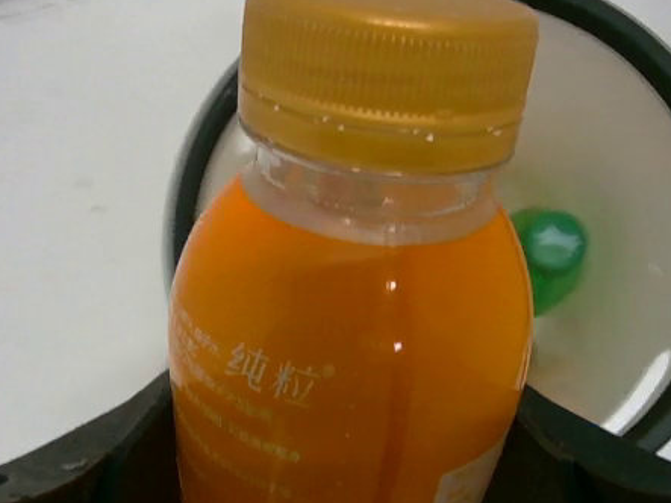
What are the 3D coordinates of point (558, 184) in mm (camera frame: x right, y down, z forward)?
(102, -31, 273)

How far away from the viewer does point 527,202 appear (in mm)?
292

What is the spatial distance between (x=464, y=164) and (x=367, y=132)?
1.5 centimetres

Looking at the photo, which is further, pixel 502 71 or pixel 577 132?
pixel 577 132

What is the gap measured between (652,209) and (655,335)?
4.9cm

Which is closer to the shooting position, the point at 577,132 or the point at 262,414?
the point at 262,414

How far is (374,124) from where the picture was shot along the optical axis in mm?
83

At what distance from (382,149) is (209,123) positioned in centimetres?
15.4

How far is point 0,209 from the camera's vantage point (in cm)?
50.4

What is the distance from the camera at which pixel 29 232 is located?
497mm

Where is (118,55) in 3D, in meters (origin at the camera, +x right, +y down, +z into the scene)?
(-0.184, -0.167, 0.512)

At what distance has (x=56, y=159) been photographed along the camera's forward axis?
1.655ft

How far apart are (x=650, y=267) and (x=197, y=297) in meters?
0.189

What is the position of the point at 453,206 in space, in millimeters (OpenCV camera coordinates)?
(18, -7, 92)

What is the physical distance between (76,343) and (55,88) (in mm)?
220

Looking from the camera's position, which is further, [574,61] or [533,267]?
[533,267]

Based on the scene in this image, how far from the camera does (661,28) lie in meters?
0.447

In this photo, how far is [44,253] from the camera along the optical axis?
1.613 ft

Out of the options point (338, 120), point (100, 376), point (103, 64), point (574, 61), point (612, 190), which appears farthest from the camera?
point (103, 64)

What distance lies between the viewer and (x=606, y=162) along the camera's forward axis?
0.240m

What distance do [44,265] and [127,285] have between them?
76 millimetres

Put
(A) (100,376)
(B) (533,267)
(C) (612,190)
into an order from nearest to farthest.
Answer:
(C) (612,190) → (B) (533,267) → (A) (100,376)

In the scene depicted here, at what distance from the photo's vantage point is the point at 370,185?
0.088m
